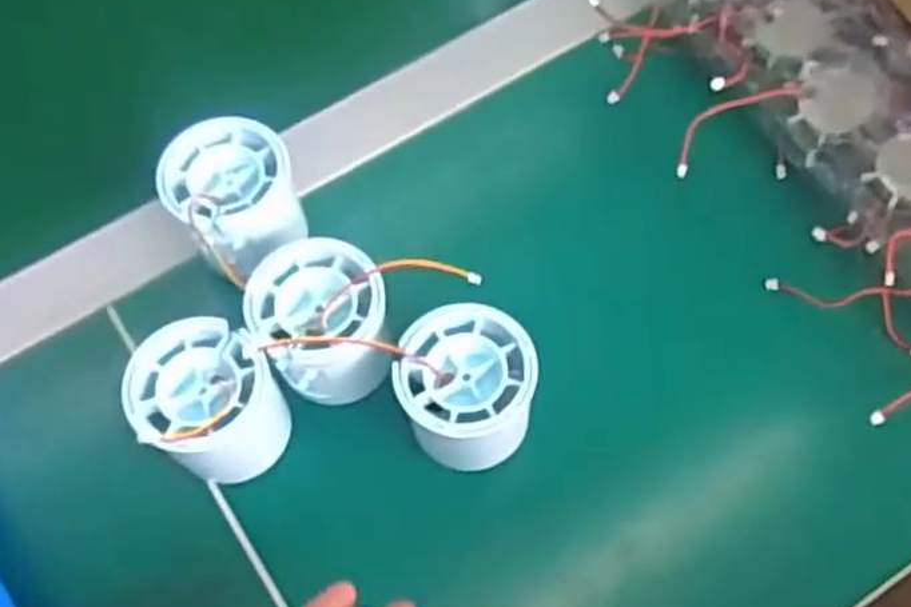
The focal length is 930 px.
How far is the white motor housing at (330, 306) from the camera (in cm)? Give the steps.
Opposite edges: (317, 236), (317, 404)
Physical size ≈ 7.2 cm
Size in the image = 404 - 236 = 168 px
Depth = focal length * physical size / size in the image = 930 * 7.2 / 168 = 39.9 cm
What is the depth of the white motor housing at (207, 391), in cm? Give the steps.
Opposite edges: (121, 402), (288, 403)
Physical size ≈ 7.0 cm
Size in the image = sqrt((288 - 121)^2 + (403 - 402)^2) = 167 px
Depth = focal length * physical size / size in the image = 930 * 7.0 / 167 = 39.0 cm
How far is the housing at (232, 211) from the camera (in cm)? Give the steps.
Opposite edges: (188, 127), (279, 247)
Physical size ≈ 6.9 cm
Size in the image = sqrt((279 - 188)^2 + (247 - 127)^2) = 151 px
Depth = focal length * physical size / size in the image = 930 * 6.9 / 151 = 42.5 cm
